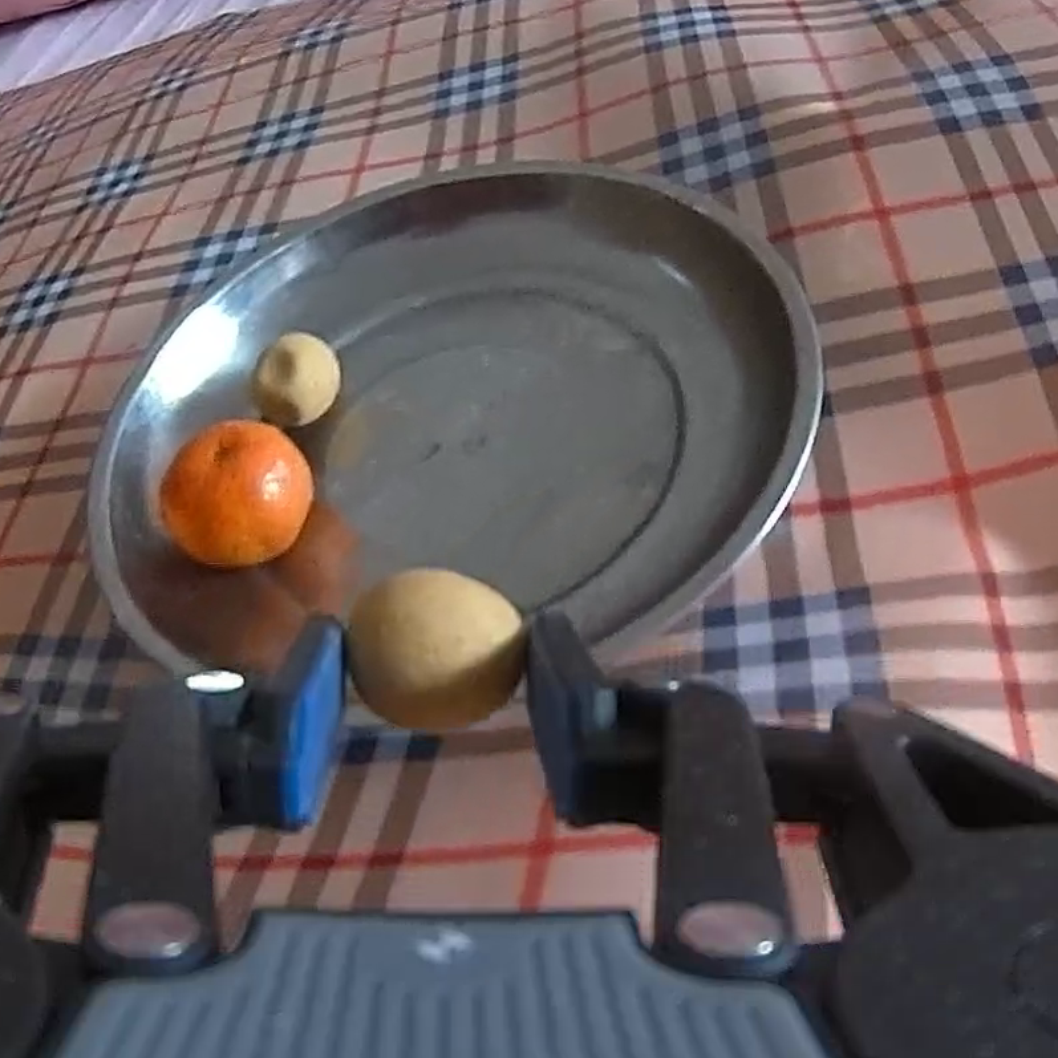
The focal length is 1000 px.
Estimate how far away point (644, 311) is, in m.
0.306
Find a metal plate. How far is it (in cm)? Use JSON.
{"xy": [713, 327], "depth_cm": 28.4}
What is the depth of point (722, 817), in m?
0.070
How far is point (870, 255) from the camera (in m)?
0.282
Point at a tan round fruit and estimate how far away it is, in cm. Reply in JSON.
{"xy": [433, 647], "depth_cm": 13.1}
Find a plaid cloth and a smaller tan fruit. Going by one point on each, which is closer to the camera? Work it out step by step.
Plaid cloth: at (1044, 406), depth ≈ 22.9 cm
Smaller tan fruit: at (296, 377), depth ≈ 30.1 cm
Comparison: 22.9 < 30.1
Closer to the camera: plaid cloth
